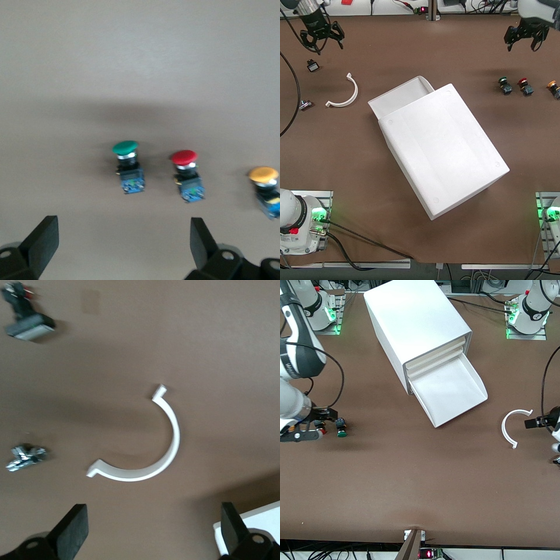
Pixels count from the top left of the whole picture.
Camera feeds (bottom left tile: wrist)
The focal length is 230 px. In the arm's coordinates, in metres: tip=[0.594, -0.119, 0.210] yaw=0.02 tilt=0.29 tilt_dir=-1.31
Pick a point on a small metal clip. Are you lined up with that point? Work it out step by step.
Small metal clip: at (25, 458)
Where the gripper would land: (153, 414)
Offset right in the image ≈ -0.204 m
Offset up in the image ≈ -0.058 m
Image right, in the arm's axes = (cos(yaw), sin(yaw)) = (cos(0.02), sin(0.02)) = (1.000, 0.020)
Image up, in the arm's axes = (-sin(yaw), cos(yaw)) = (-0.020, 1.000)
Move = offset right · image right + offset up · image up = -0.204 · (1.000, 0.020) + (-0.058) · (-0.020, 1.000) = (-0.203, -0.062) m
Goal = tip + move = (0.594, -0.119) + (-0.203, -0.062) = (0.391, -0.181) m
Distance to move = √((-0.203)² + (-0.062)²) = 0.212 m
Lined up (within 0.02 m)? 0.212 ≥ 0.02, so no
